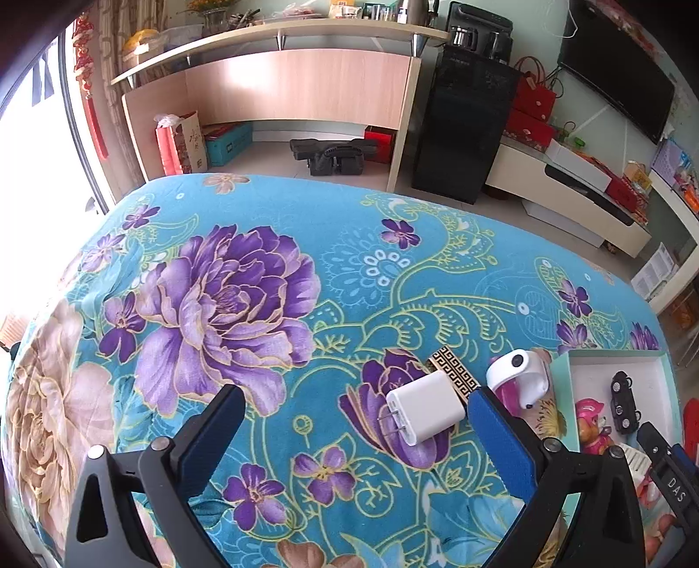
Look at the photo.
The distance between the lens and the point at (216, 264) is two hundred forty-eight millimetres.
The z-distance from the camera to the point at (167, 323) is two hundred five millimetres.
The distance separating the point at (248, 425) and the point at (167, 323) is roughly one hundred twenty-five millimetres.
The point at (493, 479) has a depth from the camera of one hundred fifty-seven millimetres.
